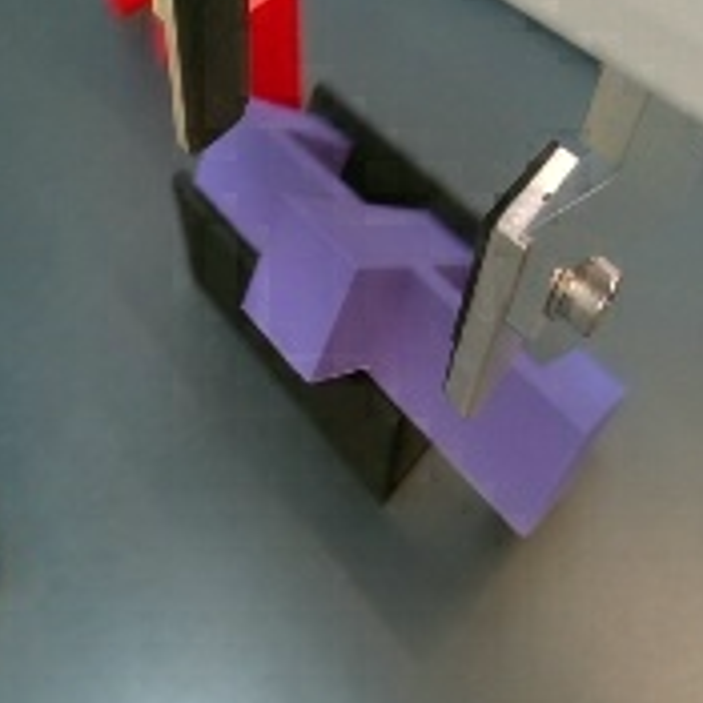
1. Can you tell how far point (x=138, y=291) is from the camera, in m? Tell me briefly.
The estimated depth of point (x=138, y=291) from the camera is 0.286 m.
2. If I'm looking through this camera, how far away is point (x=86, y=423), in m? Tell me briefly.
The camera is separated from point (x=86, y=423) by 0.255 m.
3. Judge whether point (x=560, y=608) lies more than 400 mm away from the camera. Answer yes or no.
No.
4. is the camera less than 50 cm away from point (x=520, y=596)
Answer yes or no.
Yes.
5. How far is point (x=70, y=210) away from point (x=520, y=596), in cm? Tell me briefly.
The distance of point (x=70, y=210) from point (x=520, y=596) is about 24.7 cm.
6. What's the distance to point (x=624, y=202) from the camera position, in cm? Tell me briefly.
Along the camera's viewing axis, point (x=624, y=202) is 10.1 cm out.
